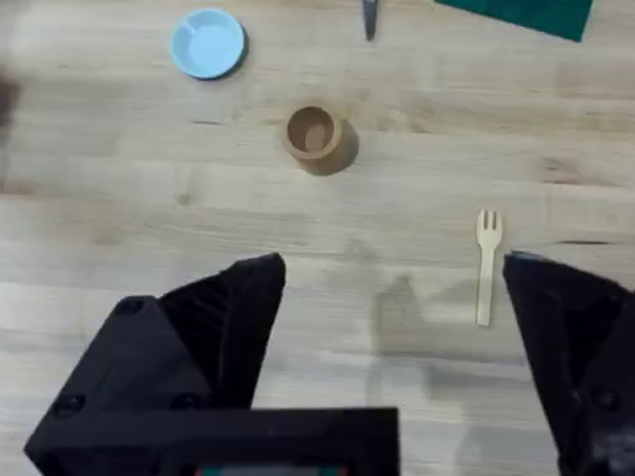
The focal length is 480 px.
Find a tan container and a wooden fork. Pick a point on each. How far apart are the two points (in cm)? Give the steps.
Tan container: pixel (314, 136), depth ≈ 47.3 cm
Wooden fork: pixel (487, 267), depth ≈ 47.3 cm
Difference in the image plane ≈ 21.2 cm
Depth difference = 47.3 − 47.3 = 0.0 cm
Distance = √(difference in the image plane² + depth difference²) = √(21.2² + 0.0²) = 21.2 cm
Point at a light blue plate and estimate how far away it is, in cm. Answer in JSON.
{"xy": [208, 42], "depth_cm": 52.1}
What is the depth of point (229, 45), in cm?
51.8
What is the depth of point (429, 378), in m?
0.463
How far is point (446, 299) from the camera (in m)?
0.473
